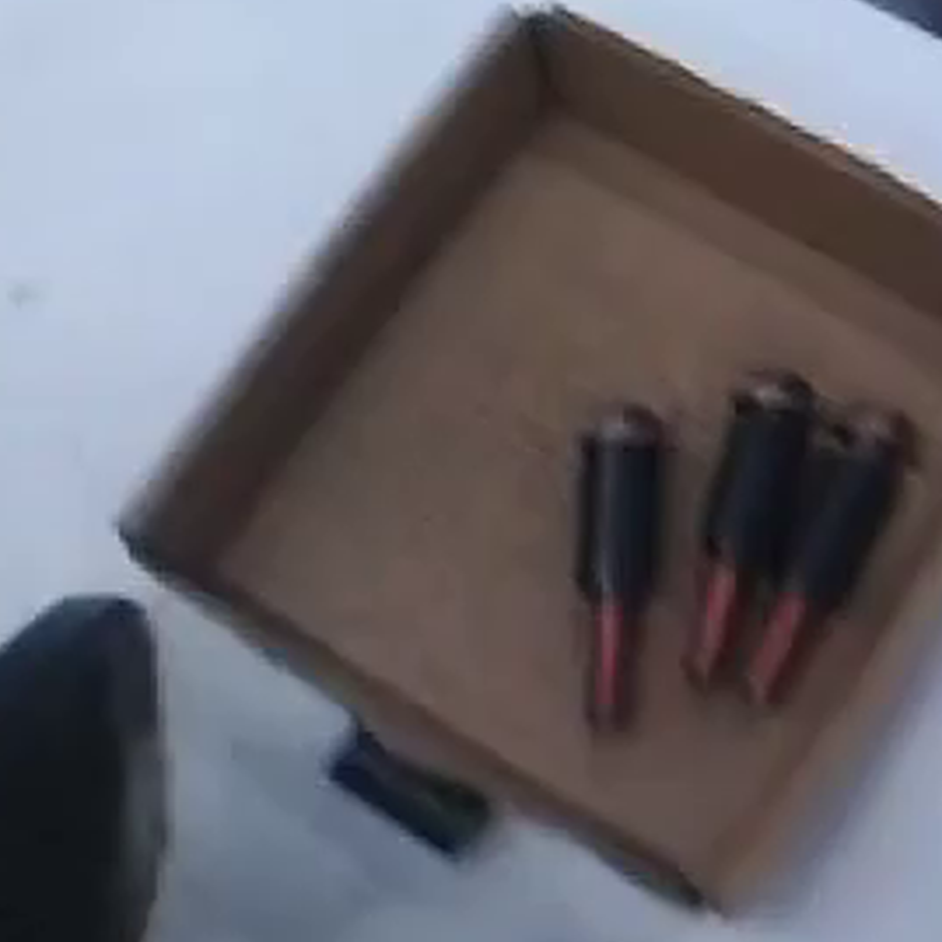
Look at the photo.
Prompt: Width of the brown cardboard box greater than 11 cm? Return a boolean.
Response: true

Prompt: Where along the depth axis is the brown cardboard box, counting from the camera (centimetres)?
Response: around 40.7 cm

